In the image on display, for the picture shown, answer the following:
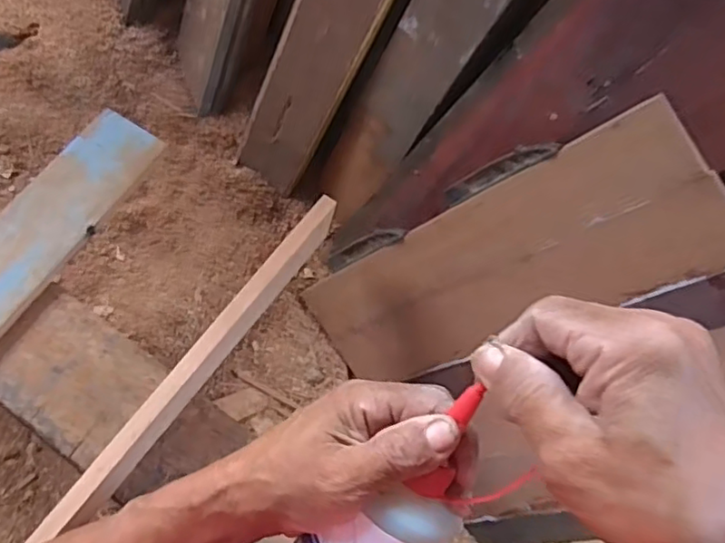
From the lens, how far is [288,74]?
41.57 inches

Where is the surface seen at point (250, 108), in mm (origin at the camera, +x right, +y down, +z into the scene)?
(-217, -309, 1168)

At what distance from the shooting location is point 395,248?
3.358 feet

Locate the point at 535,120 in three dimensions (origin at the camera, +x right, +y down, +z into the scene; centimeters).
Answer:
(21.5, -19.6, 89.1)

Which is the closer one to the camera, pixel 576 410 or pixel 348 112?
pixel 576 410

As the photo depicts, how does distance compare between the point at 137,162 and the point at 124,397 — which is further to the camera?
the point at 137,162

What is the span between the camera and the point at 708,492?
0.242 meters

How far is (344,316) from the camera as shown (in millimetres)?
1127

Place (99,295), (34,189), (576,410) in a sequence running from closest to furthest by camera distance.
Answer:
(576,410), (34,189), (99,295)

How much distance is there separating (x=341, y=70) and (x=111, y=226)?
50.9cm

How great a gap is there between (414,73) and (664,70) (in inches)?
13.01

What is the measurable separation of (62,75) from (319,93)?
20.28 inches

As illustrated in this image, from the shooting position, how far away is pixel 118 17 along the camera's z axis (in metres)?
1.161

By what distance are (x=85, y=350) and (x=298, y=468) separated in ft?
1.980

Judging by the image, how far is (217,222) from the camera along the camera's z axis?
118.6 cm

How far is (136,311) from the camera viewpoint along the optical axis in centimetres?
106.7

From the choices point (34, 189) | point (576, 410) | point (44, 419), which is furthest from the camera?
point (34, 189)

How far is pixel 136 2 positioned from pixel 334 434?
3.557ft

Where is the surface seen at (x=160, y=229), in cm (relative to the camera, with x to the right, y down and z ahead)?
(-39.8, -8.3, 115.4)

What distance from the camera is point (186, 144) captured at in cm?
118.7

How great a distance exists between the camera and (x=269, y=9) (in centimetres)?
107.2

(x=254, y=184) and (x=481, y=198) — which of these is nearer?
(x=481, y=198)

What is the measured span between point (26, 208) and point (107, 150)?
158 mm
